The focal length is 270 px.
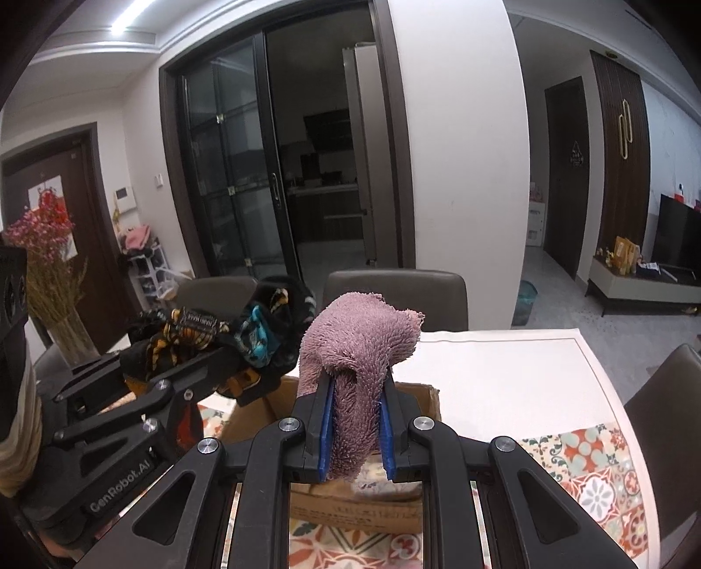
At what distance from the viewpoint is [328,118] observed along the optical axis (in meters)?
2.843

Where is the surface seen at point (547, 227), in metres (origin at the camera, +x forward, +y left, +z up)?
(2.689, -2.446, 0.938)

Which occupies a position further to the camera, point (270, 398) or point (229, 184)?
point (229, 184)

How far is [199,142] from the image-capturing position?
4.470 feet

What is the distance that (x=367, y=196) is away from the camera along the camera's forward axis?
4.945ft

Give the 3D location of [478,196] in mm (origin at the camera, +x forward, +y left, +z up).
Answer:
(1128, -594, 504)

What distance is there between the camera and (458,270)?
53.30 inches

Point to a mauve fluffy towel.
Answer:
(355, 346)

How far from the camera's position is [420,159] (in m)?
1.112

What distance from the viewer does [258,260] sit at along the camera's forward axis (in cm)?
175.4

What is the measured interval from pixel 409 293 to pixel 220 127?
5.212 ft

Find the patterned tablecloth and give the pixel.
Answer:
(587, 473)

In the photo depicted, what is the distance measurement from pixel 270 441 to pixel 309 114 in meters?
3.723

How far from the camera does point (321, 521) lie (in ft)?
0.807

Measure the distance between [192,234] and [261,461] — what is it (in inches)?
80.81

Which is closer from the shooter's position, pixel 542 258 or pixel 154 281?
pixel 154 281

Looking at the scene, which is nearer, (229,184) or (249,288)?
(249,288)

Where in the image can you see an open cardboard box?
(421, 394)

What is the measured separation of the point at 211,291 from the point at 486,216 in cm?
123.2

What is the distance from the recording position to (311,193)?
3.260m
